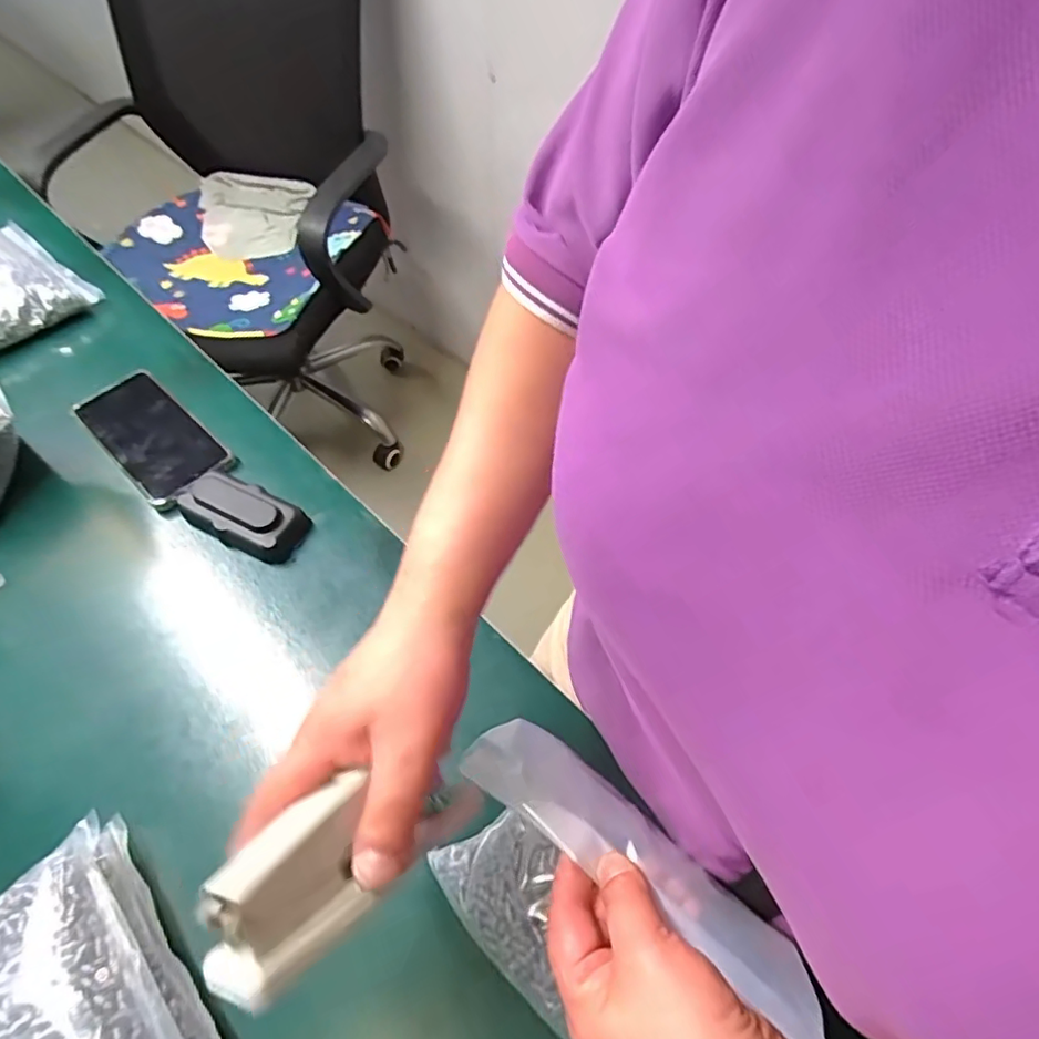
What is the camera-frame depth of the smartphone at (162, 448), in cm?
58.3
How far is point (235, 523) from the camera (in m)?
0.52
